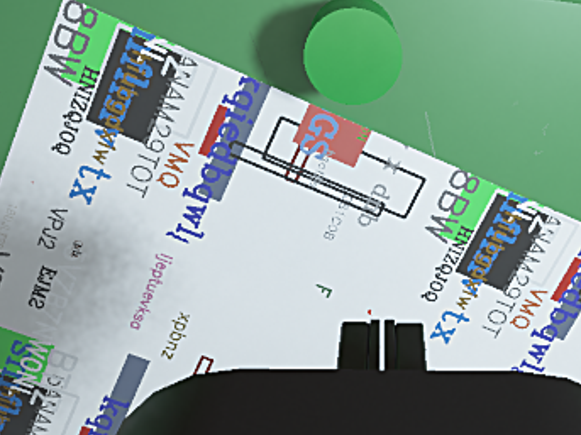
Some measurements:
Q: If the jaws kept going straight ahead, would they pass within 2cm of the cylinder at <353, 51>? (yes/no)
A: no
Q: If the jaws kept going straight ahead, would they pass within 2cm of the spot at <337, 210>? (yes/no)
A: no
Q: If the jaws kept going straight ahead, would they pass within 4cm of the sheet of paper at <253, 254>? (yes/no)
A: no
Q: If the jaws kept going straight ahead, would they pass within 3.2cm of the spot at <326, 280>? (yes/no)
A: no
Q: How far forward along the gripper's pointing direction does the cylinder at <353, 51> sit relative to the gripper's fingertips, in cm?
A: About 11.6cm along the axis.
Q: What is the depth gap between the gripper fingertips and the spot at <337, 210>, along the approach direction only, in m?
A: 0.154m in the pointing direction.
